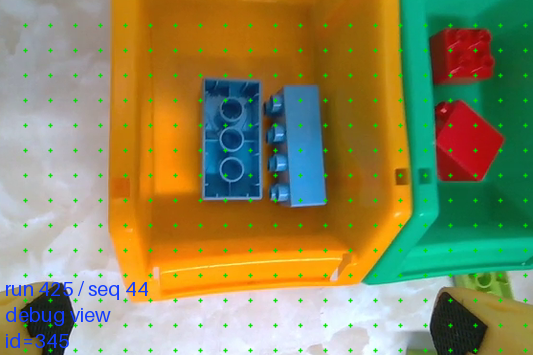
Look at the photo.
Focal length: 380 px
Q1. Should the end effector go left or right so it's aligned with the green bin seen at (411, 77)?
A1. Right.

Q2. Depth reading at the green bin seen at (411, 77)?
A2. 160 millimetres.

